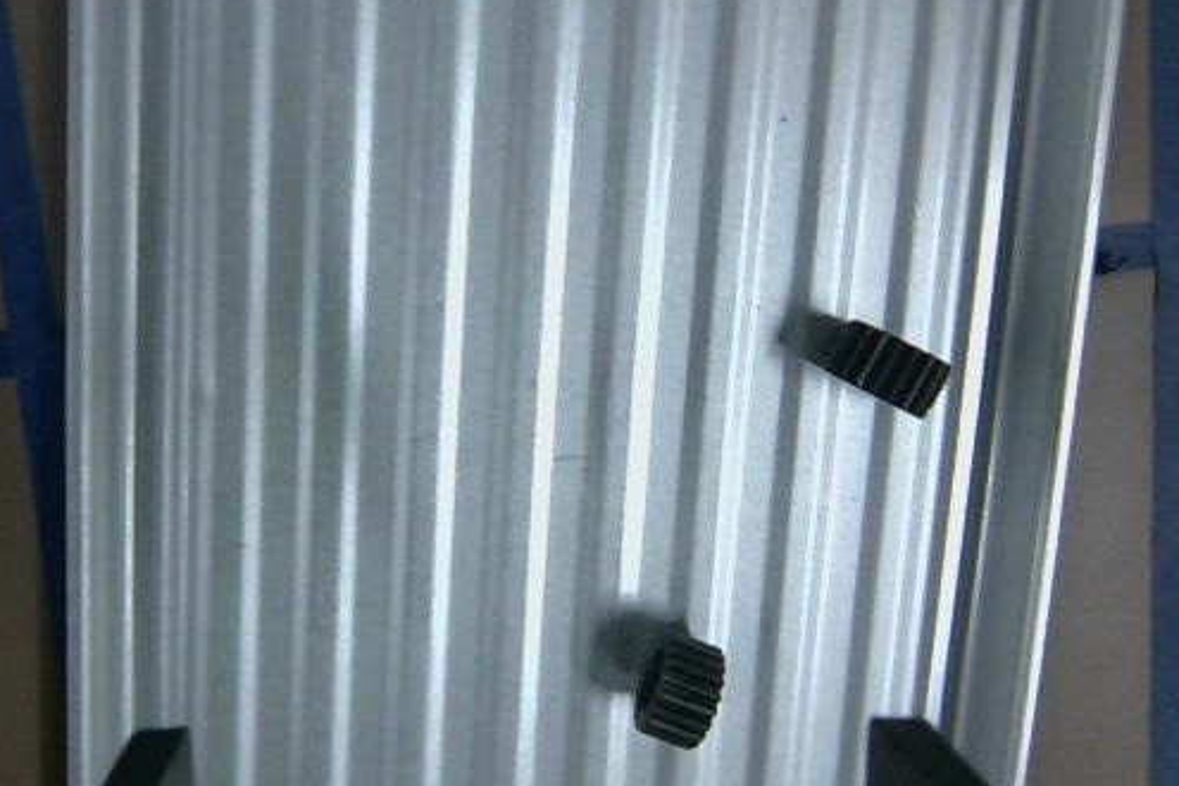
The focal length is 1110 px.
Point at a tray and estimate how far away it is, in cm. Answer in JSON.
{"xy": [501, 101], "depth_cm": 22.2}
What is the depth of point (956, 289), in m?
0.232
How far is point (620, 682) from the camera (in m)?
0.243
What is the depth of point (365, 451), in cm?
23.2
